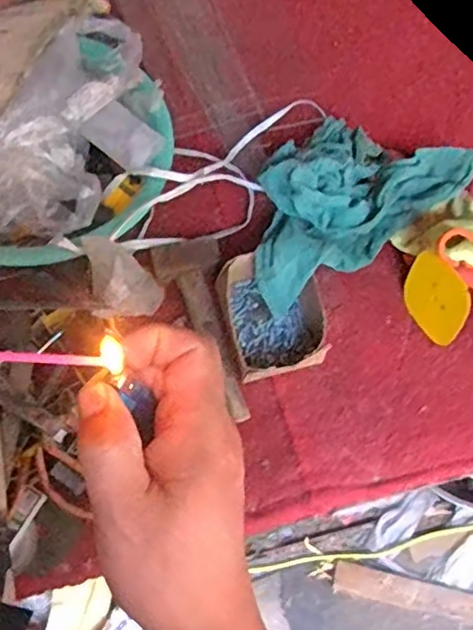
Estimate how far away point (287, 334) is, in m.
0.684
